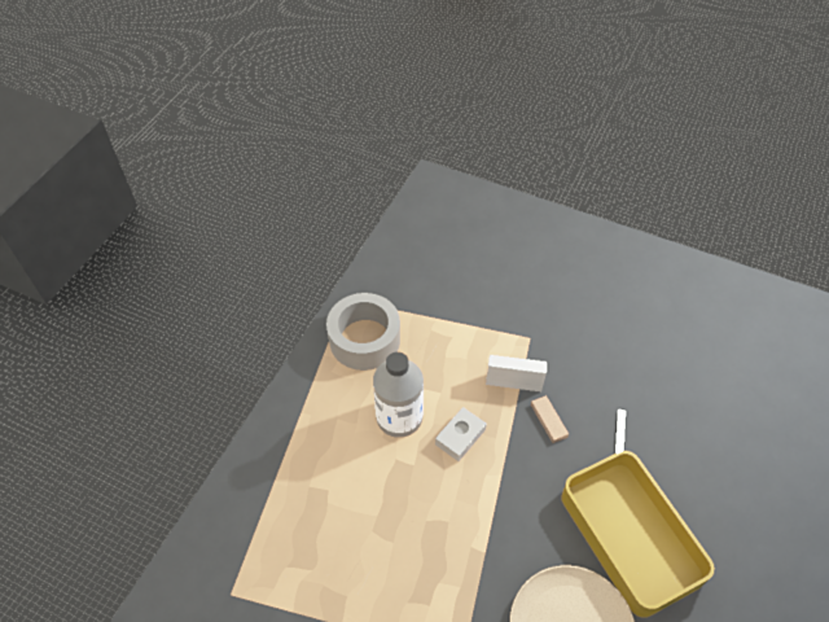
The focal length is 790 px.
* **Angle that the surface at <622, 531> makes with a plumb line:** 90 deg
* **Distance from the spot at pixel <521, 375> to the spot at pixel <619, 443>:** 167 millimeters
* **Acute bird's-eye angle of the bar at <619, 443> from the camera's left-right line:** 79 deg
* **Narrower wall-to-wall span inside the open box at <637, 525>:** 104 millimeters
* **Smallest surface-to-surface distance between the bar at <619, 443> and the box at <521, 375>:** 113 millimeters
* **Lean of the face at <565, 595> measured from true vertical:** 90 deg
